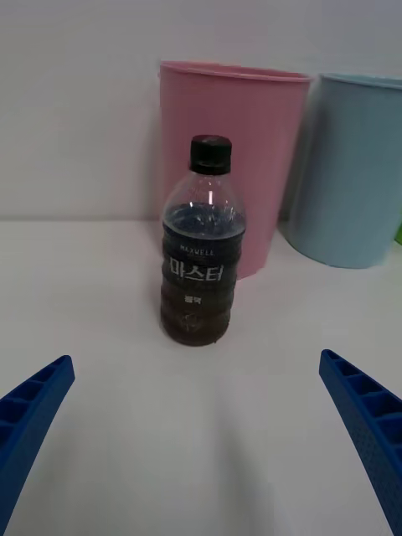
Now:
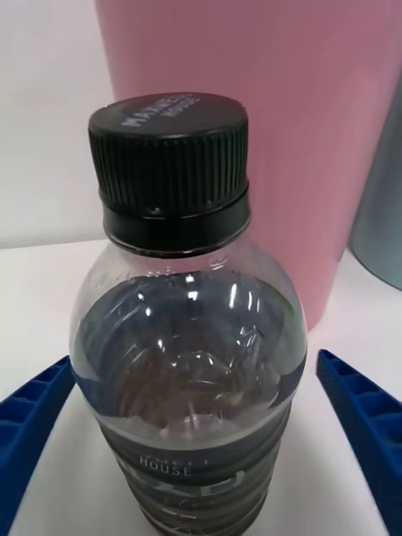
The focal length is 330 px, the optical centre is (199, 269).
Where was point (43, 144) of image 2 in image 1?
[92, 151]
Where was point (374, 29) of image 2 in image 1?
[280, 116]
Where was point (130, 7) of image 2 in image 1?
[183, 95]
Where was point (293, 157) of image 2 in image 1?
[247, 165]
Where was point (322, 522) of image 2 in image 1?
[254, 341]
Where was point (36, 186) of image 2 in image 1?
[81, 178]
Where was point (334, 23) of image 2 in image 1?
[264, 113]
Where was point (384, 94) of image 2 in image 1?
[289, 142]
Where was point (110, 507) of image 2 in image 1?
[147, 334]
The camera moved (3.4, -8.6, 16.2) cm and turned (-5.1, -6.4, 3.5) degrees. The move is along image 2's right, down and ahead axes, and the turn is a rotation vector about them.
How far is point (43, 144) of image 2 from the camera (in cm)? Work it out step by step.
In image 1: (92, 151)
Lens distortion: small
With the camera's turn undone = (92, 151) rotated by (5.1, 6.4, -3.5) degrees = (121, 127)
Shift in x = 121 − 43 = 78 px
Pixels from centre = 121 − 199 = -78 px
Depth = (focal length × move right − pixels from centre × move ahead) ÷ shift = (330 × 3.4 − (-78) × 16.2) ÷ 78 = (1122 − (-1263.6)) ÷ 78 = 2385.6 ÷ 78 = 30.6 cm
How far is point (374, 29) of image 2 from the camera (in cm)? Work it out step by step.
In image 1: (280, 116)
Lens distortion: small
With the camera's turn undone = (280, 116) rotated by (5.1, 6.4, -3.5) degrees = (314, 66)
Shift in x = 314 − 374 = -60 px
Pixels from centre = 314 − 199 = 115 px
Depth = (focal length × move right − pixels from centre × move ahead) ÷ shift = (330 × 3.4 − 115 × 16.2) ÷ (-60) = (1122 − 1863) ÷ (-60) = -741 ÷ (-60) = 12.3 cm
